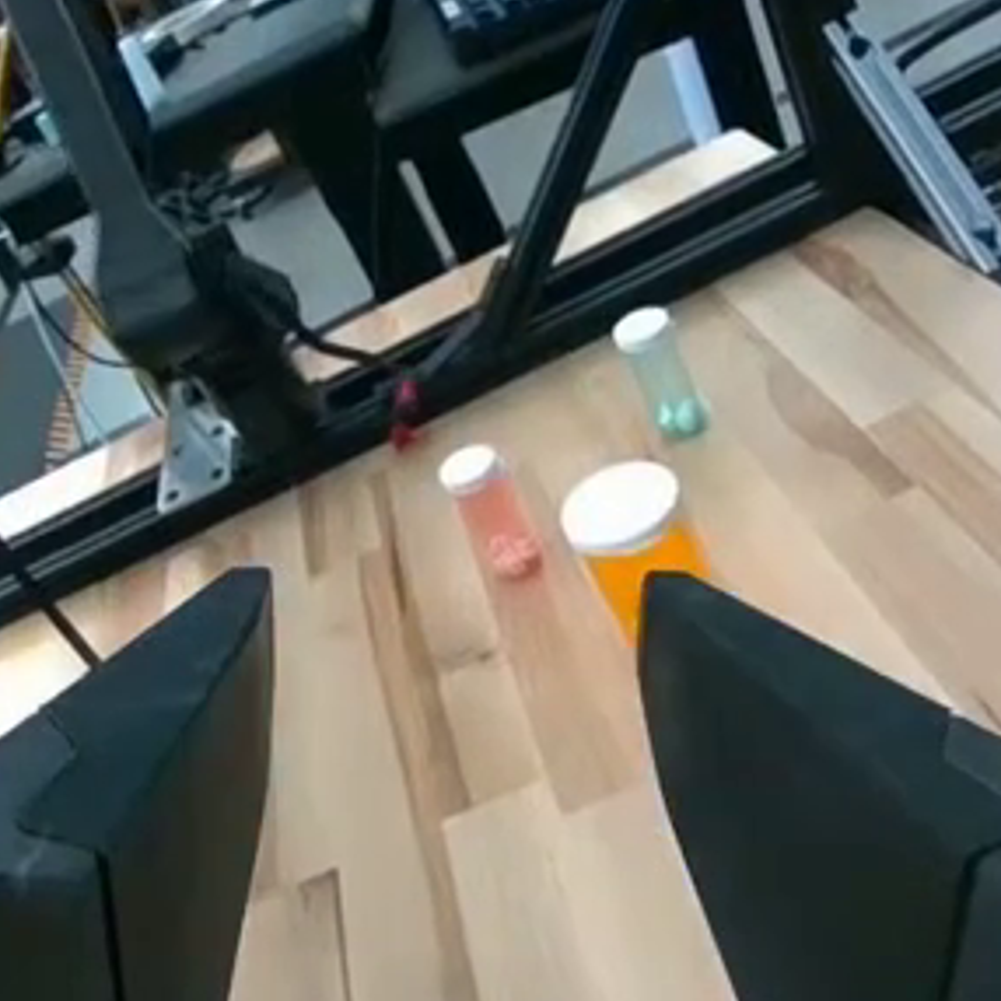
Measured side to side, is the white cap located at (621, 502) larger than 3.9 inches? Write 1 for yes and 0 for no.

0

